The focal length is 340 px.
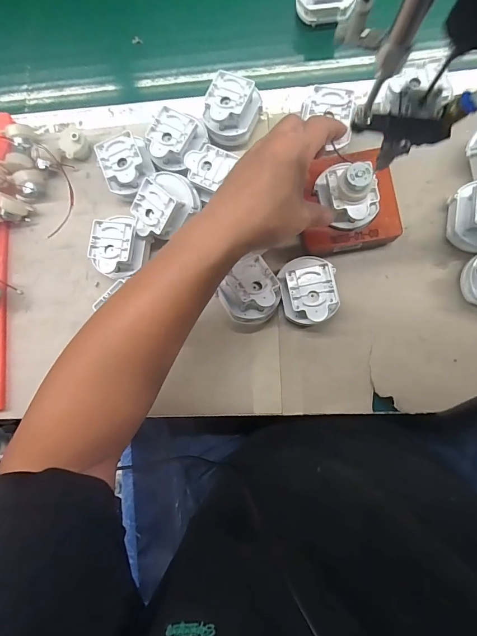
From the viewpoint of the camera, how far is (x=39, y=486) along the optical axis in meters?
0.22

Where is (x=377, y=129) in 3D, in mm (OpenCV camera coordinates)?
(89, -121, 218)

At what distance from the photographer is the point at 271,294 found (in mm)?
333

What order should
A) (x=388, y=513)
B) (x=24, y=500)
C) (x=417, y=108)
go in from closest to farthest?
(x=417, y=108) → (x=24, y=500) → (x=388, y=513)

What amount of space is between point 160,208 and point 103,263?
3.30 inches

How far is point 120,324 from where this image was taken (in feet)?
0.80

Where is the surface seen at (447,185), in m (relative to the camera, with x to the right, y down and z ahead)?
(0.234, -0.149, 0.379)

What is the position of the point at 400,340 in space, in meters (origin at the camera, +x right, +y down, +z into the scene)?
(0.174, 0.024, 0.366)

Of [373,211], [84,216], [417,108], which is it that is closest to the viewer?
[417,108]

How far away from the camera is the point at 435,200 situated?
382mm

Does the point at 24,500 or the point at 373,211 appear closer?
the point at 24,500

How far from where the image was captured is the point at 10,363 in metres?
0.40

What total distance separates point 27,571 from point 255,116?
445 millimetres

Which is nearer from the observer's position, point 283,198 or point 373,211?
point 283,198

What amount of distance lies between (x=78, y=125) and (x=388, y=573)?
547 mm

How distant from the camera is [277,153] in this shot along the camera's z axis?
9.96 inches

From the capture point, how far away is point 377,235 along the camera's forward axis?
35.7 centimetres

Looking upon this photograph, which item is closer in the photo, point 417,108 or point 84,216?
point 417,108

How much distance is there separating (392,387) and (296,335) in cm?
11.4

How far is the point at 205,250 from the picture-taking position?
242 millimetres

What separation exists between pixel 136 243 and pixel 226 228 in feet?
0.53

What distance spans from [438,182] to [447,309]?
145mm

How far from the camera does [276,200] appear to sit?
251 millimetres
